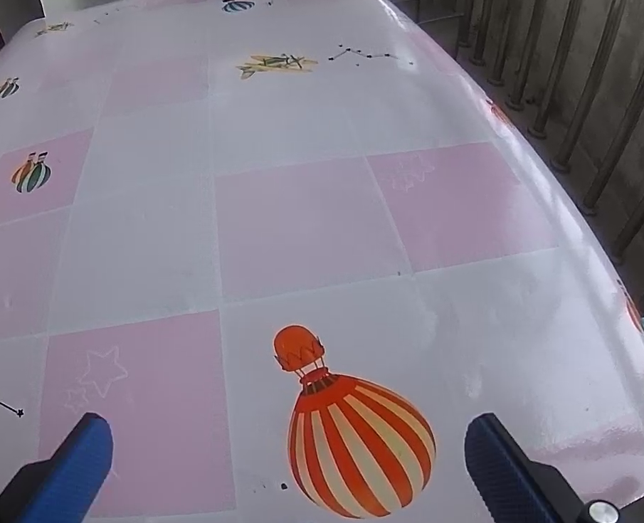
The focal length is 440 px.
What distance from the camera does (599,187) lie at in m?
0.881

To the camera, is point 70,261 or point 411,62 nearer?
point 70,261

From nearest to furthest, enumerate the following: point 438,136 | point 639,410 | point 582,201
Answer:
point 639,410 < point 438,136 < point 582,201

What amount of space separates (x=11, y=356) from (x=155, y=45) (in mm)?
374

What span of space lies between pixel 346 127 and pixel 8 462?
29.9cm

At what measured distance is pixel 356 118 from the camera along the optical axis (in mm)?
316

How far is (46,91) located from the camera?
0.375 meters

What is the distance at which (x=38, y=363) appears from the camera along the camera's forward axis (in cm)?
18.9

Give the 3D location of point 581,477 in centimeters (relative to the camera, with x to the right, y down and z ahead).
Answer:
(12.4, 9.6, 16.0)

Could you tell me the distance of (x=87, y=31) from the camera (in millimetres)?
482

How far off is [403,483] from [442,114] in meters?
0.269

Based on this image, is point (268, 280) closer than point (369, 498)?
No

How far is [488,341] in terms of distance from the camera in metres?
0.204

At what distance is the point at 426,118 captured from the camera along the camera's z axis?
319mm

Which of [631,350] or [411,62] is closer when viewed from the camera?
[631,350]

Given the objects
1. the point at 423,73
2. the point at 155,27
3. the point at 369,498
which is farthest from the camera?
the point at 155,27

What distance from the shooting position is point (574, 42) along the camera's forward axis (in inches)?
35.08

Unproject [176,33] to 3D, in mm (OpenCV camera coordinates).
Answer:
(-162, -271, 442)

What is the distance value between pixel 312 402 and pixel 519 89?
1295 millimetres

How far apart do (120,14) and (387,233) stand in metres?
0.547

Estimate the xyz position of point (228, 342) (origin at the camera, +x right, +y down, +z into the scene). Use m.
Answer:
(-0.044, 0.038, 0.201)

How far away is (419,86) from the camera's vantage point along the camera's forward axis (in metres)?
0.349

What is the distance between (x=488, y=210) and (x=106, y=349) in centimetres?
23.4
